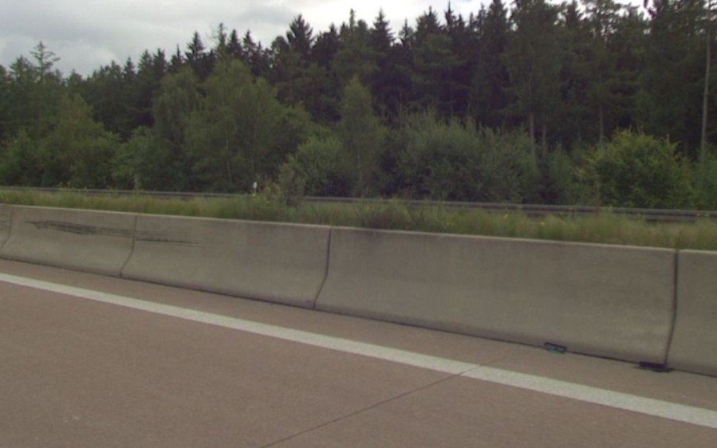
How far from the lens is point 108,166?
7780 centimetres

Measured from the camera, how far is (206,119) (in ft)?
201

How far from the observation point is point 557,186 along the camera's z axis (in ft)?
175

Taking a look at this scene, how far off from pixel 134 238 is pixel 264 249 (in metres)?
2.49

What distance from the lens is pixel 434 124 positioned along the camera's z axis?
163 ft

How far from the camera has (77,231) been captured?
11317 millimetres

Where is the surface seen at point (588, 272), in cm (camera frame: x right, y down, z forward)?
(178, 36, 622)

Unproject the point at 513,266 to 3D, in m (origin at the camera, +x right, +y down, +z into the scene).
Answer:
(1.29, 0.34, 6.70)

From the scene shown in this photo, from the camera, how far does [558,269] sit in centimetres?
645

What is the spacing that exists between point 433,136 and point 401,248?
42.0 m

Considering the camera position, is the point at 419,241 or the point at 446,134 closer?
the point at 419,241

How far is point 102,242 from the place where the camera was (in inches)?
428

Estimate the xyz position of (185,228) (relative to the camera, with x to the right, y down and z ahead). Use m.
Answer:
(-2.09, 0.04, 9.66)

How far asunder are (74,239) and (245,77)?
54.3 metres

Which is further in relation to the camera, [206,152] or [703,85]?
[703,85]

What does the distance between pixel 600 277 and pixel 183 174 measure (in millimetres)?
61475

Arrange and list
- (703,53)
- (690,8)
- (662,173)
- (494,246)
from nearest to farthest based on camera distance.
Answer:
(494,246)
(662,173)
(703,53)
(690,8)

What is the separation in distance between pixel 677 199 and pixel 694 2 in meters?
49.6

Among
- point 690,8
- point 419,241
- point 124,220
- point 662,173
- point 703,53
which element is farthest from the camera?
point 690,8

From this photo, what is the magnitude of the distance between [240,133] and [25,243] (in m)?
53.1

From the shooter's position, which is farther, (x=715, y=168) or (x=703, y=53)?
(x=703, y=53)

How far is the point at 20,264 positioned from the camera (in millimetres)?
11833

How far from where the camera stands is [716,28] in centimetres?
7157
